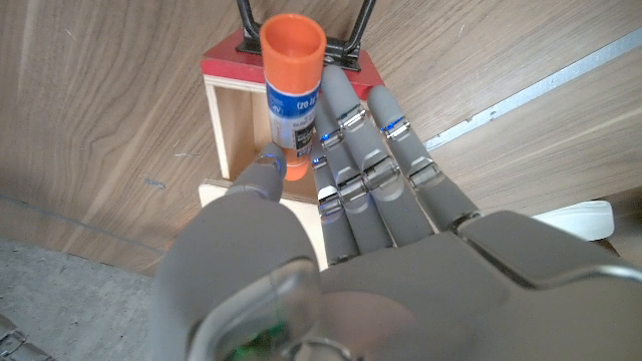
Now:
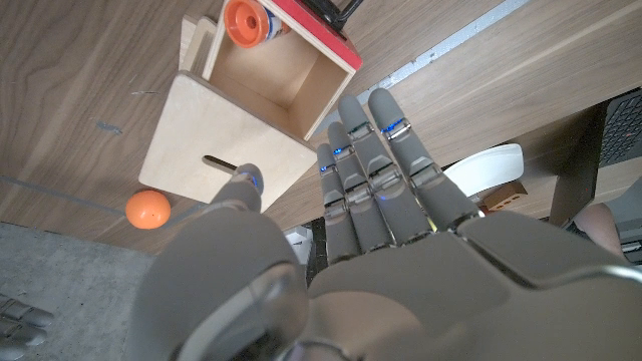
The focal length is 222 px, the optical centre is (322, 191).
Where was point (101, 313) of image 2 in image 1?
[137, 347]
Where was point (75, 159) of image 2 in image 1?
[126, 208]
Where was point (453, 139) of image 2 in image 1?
[518, 198]
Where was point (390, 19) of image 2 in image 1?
[442, 80]
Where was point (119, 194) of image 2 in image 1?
[162, 236]
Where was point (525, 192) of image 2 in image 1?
[616, 254]
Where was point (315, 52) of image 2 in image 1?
hidden
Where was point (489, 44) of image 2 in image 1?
[570, 98]
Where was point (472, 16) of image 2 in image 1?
[549, 70]
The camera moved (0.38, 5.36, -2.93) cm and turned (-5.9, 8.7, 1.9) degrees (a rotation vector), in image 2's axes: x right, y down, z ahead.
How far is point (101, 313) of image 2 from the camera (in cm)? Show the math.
Same point in image 1: (137, 347)
Lens distortion: small, but non-square pixels can throw off triangulation
Estimated depth ~ 61.8 cm
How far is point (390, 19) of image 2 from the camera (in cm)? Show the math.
Same point in image 1: (442, 80)
Lens distortion: small, but non-square pixels can throw off triangulation
Estimated depth ~ 26.2 cm
